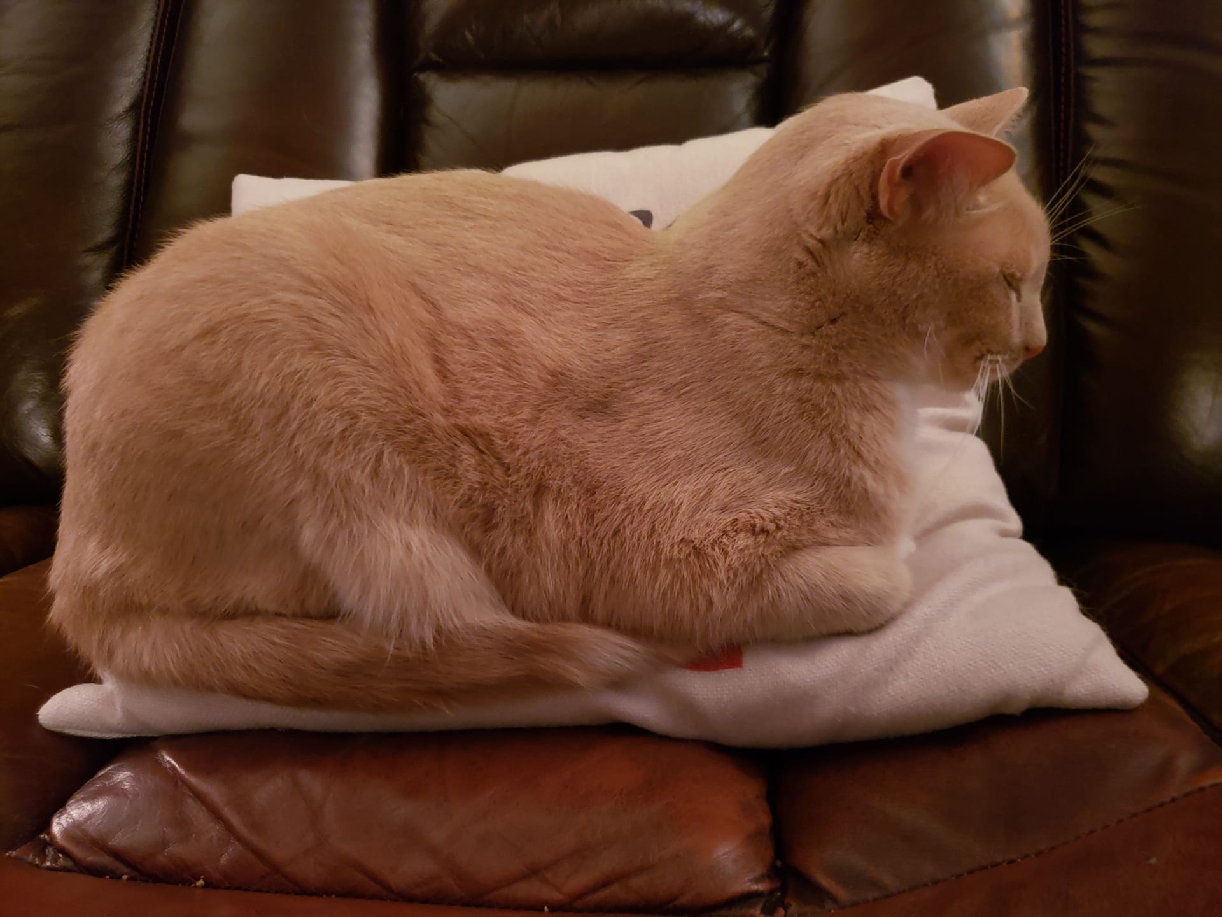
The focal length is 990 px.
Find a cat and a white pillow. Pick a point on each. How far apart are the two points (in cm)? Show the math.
Cat: at (534, 419), depth ≈ 39.8 cm
White pillow: at (766, 695), depth ≈ 39.1 cm
Offset across the image ≈ 14.3 cm
Depth offset = 39.8 − 39.1 = 0.7 cm
Total distance = √(offset across the image² + depth offset²) = √(14.3² + 0.7²) = 14.3 cm
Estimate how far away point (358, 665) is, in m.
0.395
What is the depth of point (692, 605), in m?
0.394
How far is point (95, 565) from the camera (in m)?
0.406
